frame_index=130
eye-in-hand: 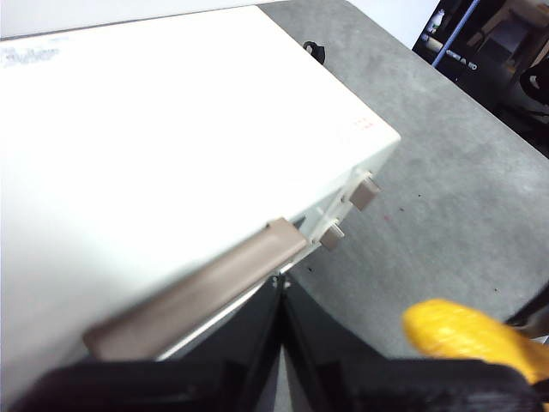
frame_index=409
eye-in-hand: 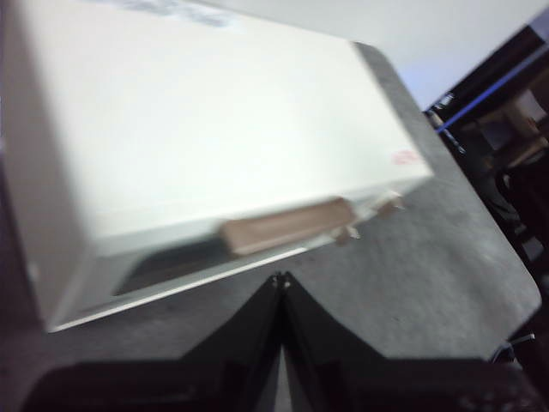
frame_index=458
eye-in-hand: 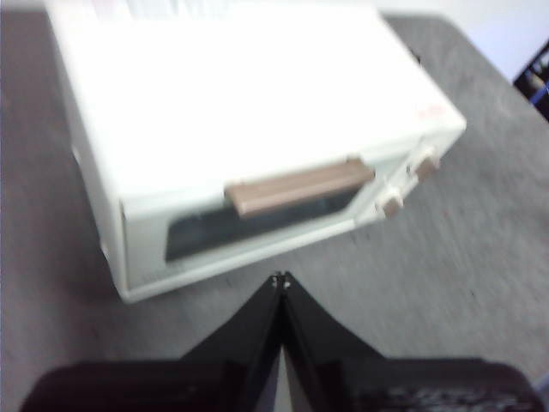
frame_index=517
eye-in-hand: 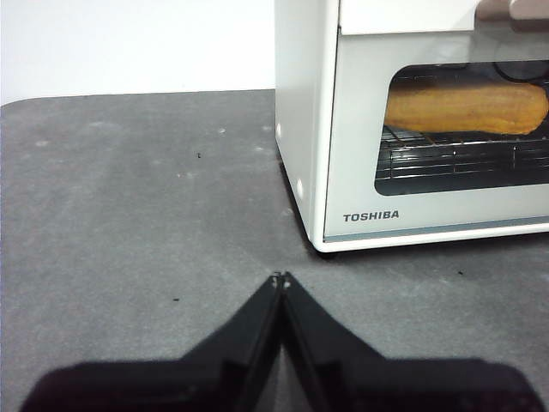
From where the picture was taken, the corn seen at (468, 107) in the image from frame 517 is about 257mm away.
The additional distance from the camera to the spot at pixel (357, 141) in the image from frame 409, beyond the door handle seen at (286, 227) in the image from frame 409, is 94mm.
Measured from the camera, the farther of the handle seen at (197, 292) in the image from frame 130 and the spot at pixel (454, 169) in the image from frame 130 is the spot at pixel (454, 169) in the image from frame 130.
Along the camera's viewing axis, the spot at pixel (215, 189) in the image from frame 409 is 250mm out.
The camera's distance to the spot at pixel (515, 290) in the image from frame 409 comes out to 824mm.
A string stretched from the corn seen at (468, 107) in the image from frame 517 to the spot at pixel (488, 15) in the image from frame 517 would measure 67mm.
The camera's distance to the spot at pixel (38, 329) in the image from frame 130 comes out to 170mm.
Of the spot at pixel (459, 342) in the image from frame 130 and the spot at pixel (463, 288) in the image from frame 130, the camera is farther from the spot at pixel (463, 288) in the image from frame 130.
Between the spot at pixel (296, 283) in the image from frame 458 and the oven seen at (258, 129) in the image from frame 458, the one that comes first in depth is the spot at pixel (296, 283) in the image from frame 458.
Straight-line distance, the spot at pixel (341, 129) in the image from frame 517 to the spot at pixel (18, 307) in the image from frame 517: 253mm.
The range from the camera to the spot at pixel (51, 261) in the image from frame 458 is 416mm.
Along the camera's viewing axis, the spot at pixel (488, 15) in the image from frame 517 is 201mm out.
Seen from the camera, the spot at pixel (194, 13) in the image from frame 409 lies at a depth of 334mm.
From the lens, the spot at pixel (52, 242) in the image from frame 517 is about 336mm away.
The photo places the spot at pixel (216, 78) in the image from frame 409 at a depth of 307mm.
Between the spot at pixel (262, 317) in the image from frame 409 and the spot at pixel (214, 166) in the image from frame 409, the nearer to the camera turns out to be the spot at pixel (262, 317) in the image from frame 409.
